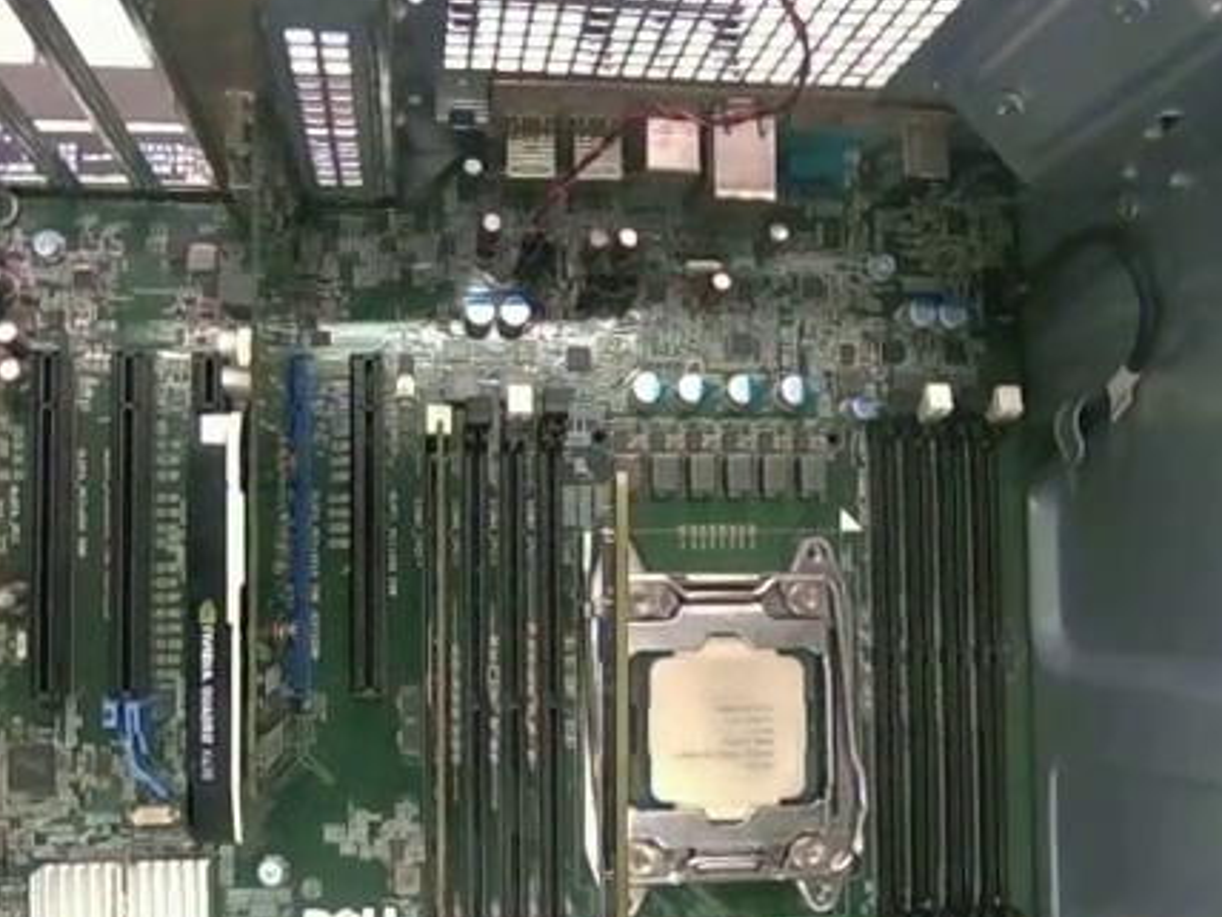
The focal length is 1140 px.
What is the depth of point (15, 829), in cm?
29.1
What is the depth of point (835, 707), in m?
0.312
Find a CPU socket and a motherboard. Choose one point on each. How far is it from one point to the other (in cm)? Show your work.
CPU socket: at (746, 769), depth ≈ 30.5 cm
Motherboard: at (378, 598), depth ≈ 30.2 cm
Gap in the image plane ≈ 10.9 cm
Depth gap = 30.5 - 30.2 = 0.3 cm
Distance = √(gap in the image plane² + depth gap²) = √(10.9² + 0.3²) = 10.9 cm
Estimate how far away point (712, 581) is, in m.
0.309
